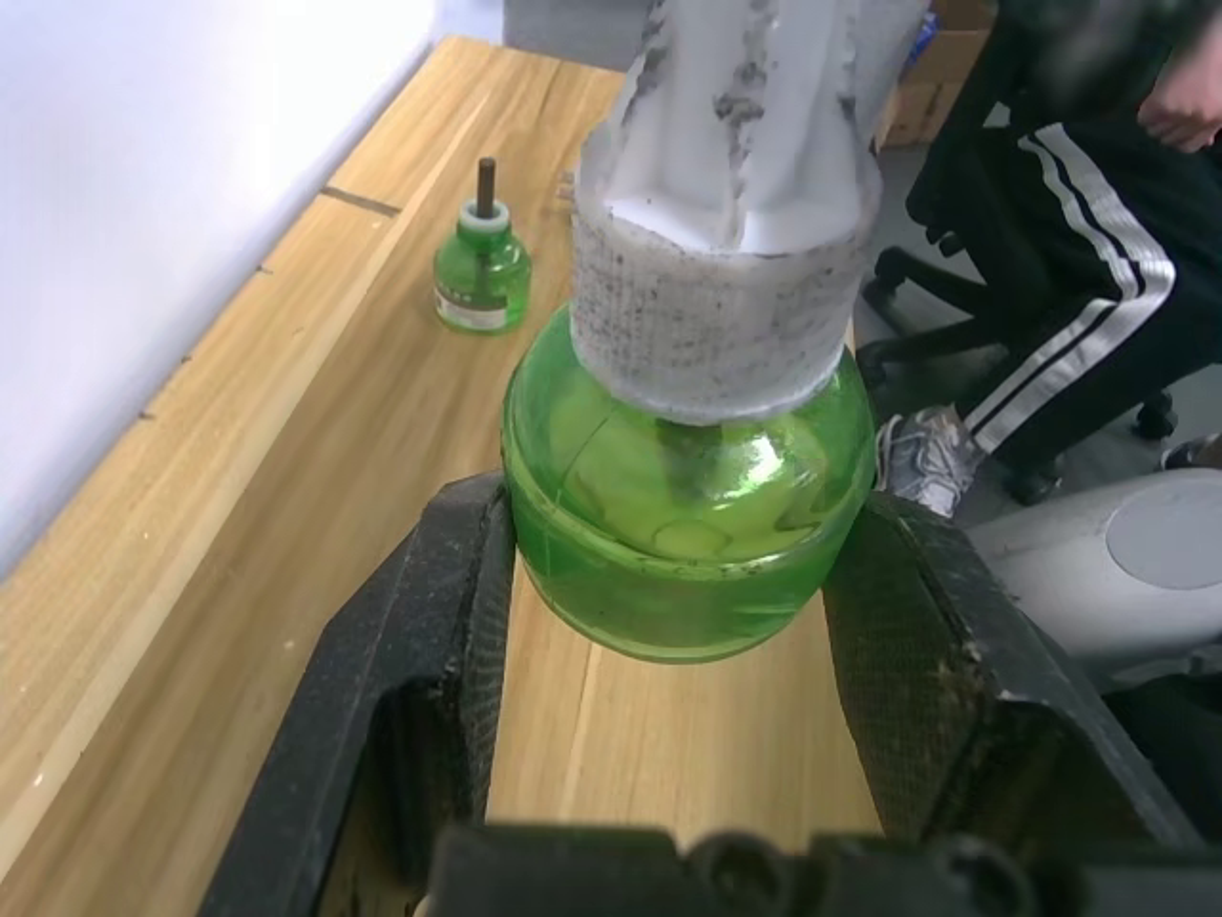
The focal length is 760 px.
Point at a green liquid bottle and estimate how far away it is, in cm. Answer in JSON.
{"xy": [673, 539], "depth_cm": 7.6}
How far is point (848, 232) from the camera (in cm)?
6.0
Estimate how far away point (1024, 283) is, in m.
0.921
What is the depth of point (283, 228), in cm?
37.3
